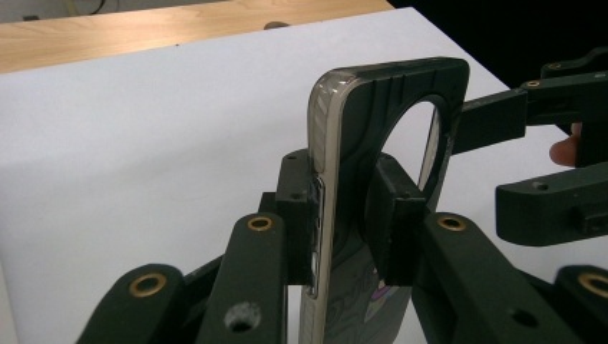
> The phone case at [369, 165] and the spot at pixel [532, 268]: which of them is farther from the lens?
the spot at pixel [532, 268]
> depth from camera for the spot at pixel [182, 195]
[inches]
9.5 in
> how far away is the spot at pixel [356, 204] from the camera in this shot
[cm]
8.9 cm
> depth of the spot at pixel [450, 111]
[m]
0.101 m
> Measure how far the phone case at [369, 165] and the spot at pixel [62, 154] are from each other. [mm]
255 mm
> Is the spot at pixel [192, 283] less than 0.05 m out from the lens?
no
